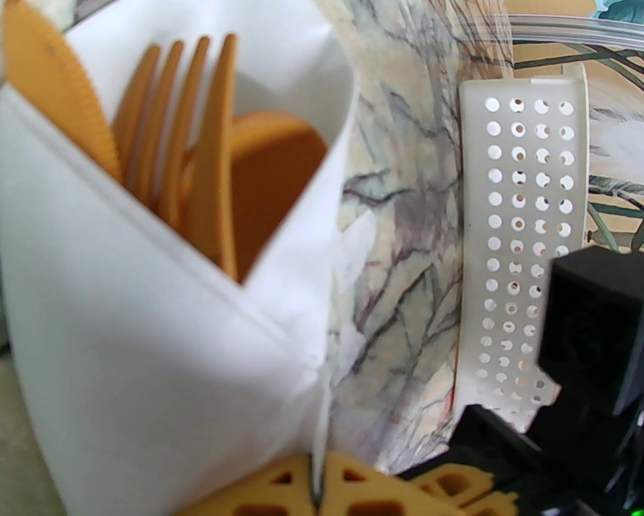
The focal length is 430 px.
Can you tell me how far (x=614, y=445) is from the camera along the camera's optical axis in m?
0.116

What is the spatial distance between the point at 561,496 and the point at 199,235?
0.145 m

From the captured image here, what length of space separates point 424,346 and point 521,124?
141mm

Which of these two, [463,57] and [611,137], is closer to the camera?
[463,57]

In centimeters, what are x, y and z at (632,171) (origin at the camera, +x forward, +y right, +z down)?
(52.5, 49.4, -13.7)

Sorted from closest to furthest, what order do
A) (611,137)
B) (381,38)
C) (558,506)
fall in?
(558,506) → (381,38) → (611,137)

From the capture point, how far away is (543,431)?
146mm

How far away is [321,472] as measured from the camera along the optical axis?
0.078 m

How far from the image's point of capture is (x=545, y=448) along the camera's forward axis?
0.142 metres

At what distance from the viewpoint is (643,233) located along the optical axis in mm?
520

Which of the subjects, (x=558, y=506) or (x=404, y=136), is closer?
(x=558, y=506)

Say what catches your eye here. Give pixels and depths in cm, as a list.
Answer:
- napkin (285, 405): 7.1 cm
- spoon bowl (270, 181): 7.4 cm
- white cone (155, 329): 5.1 cm

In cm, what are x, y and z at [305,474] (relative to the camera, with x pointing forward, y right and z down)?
(7.6, -0.3, 4.3)

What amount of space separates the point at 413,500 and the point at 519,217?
218 mm

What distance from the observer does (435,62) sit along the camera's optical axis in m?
0.200

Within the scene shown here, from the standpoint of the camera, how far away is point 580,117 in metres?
0.199

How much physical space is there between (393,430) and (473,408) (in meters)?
0.052

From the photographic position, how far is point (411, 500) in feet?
0.218
